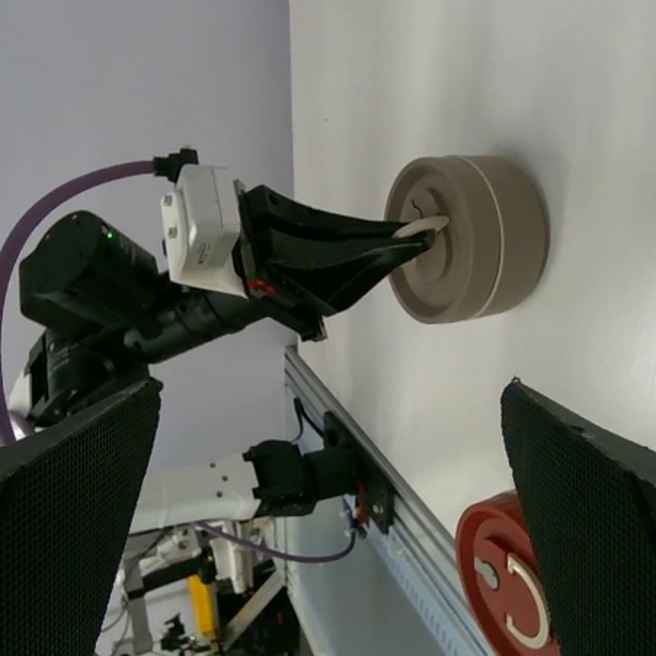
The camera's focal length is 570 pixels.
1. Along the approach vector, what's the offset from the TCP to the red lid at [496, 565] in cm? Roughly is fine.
3 centimetres
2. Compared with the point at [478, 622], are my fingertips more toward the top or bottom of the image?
top
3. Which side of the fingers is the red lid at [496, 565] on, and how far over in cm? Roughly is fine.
11 centimetres right
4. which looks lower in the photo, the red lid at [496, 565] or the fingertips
the red lid at [496, 565]
